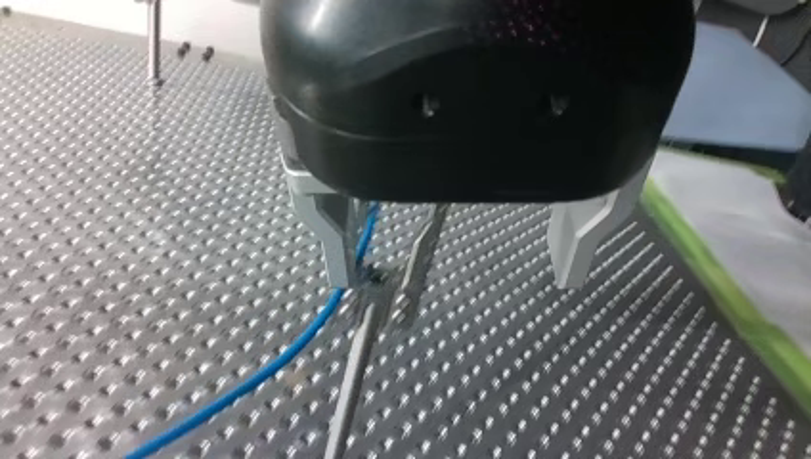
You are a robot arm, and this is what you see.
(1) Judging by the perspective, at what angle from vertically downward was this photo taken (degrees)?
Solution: 60 deg
